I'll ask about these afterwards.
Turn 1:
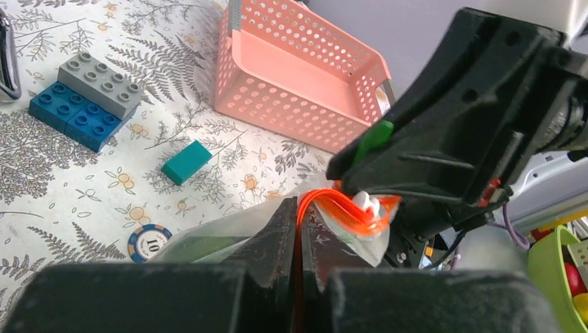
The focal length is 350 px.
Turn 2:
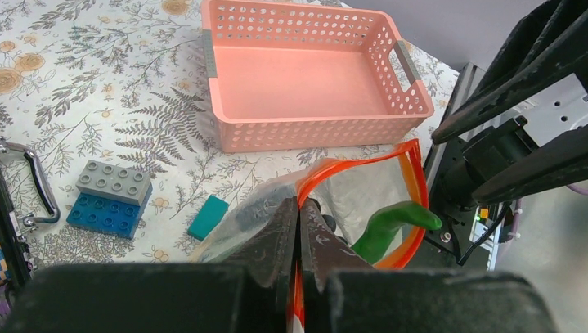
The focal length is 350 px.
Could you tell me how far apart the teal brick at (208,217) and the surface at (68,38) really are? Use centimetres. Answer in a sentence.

The distance of the teal brick at (208,217) from the surface at (68,38) is about 33cm.

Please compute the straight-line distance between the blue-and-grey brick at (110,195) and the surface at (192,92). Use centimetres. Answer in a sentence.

The segment joining the blue-and-grey brick at (110,195) and the surface at (192,92) has a length of 19cm.

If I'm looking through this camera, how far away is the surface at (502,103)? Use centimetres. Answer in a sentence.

The distance from the camera to the surface at (502,103) is 12cm.

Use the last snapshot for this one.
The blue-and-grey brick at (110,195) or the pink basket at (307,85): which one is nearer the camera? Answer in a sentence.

Out of the blue-and-grey brick at (110,195) and the pink basket at (307,85), closest to the camera is the blue-and-grey brick.

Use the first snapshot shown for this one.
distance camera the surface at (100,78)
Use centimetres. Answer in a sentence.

The surface at (100,78) has a depth from the camera of 32cm.

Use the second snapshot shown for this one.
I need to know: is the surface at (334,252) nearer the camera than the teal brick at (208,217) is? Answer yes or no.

yes

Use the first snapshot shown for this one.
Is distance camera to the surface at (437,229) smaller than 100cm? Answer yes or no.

yes

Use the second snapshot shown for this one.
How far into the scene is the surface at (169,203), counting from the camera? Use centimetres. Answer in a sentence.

The distance from the camera to the surface at (169,203) is 41cm.

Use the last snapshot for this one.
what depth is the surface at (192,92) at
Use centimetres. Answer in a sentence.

The surface at (192,92) has a depth from the camera of 50cm.

